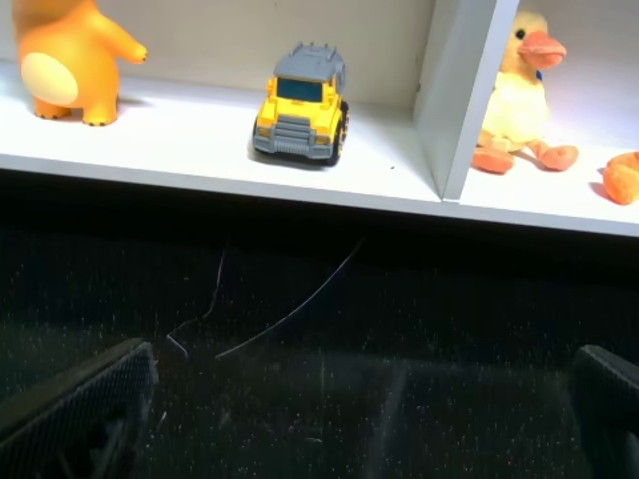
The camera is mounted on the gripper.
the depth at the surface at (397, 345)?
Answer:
30.9 cm
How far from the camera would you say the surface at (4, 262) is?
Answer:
34.3 cm
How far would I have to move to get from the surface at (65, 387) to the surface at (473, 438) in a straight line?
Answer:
24.1 cm
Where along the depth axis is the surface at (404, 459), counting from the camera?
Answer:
23.9 cm
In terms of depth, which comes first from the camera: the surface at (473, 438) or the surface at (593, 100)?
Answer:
the surface at (473, 438)
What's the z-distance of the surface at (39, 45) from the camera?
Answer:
30.6 cm
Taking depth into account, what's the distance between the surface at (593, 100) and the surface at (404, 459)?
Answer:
35.9 cm
